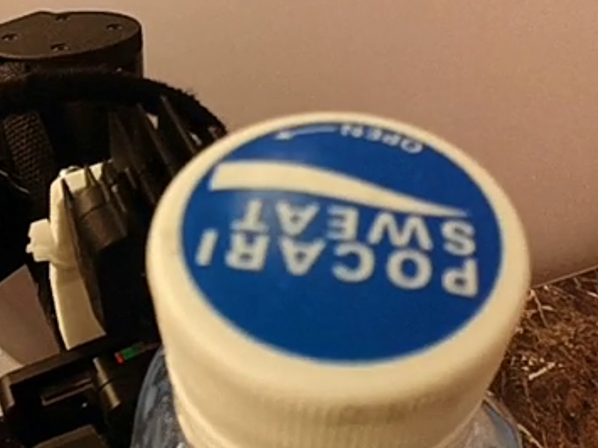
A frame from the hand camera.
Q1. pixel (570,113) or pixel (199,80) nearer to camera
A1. pixel (199,80)

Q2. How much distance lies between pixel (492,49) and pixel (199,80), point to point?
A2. roughly 31.8 cm

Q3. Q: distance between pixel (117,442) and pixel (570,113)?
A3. roughly 66.8 cm

